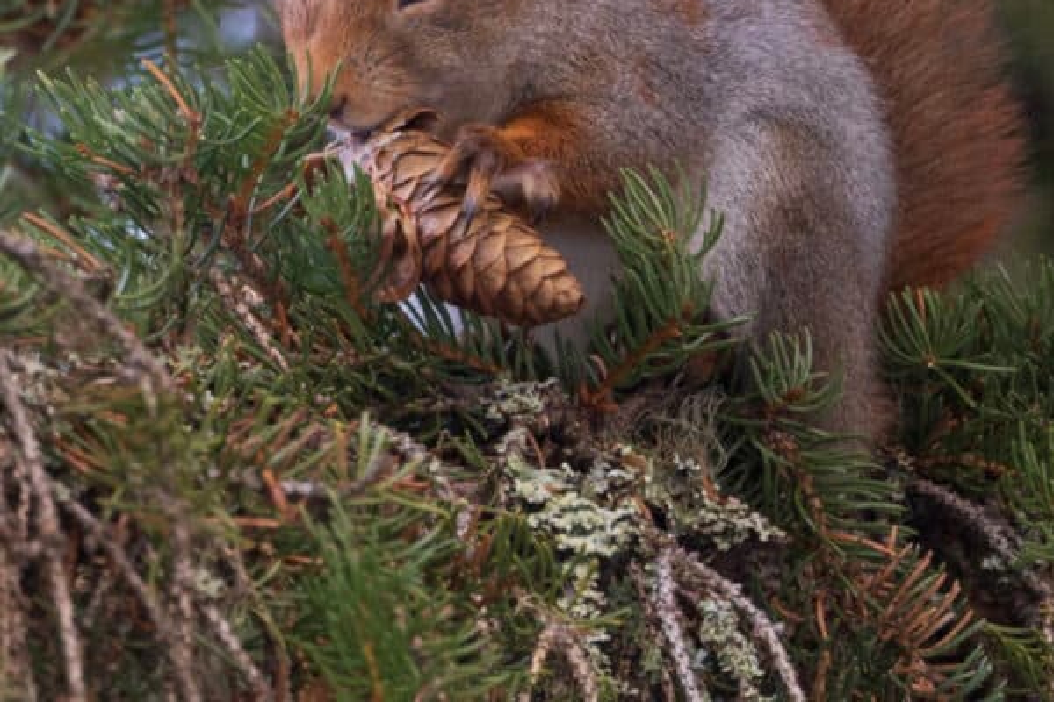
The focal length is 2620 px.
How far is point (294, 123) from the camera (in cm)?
46.2
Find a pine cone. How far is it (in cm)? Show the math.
Position in the image: (455, 248)
Endpoints: (348, 150), (561, 318)
Size in the image = √((561 - 348)² + (318 - 150)²) = 271 px
Real size ≈ 5.1 cm
Depth = focal length · real size / size in the image = 2620 · 5.1 / 271 = 49.3 cm
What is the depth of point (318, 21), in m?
0.55
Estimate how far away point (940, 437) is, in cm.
55.0
